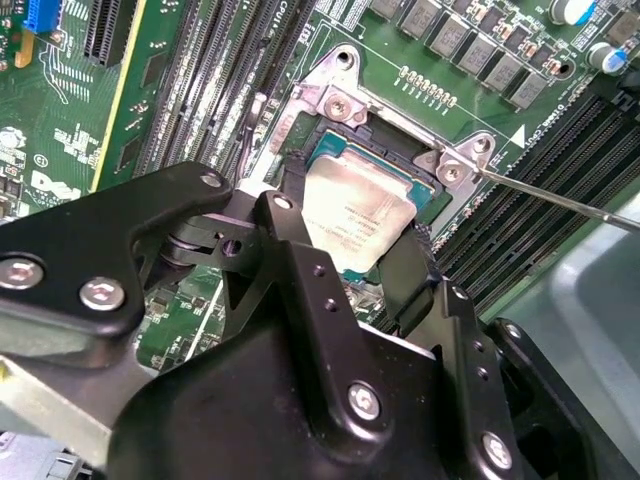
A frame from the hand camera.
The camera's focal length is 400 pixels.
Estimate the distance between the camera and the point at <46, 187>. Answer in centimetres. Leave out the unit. 15.7
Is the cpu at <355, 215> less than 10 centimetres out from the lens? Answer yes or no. no
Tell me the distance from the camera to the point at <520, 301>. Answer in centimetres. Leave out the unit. 17.5
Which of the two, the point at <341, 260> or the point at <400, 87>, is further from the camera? point at <341, 260>
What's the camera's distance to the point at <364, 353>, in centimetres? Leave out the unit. 7.1
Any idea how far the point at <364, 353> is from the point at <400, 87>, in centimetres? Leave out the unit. 9.3
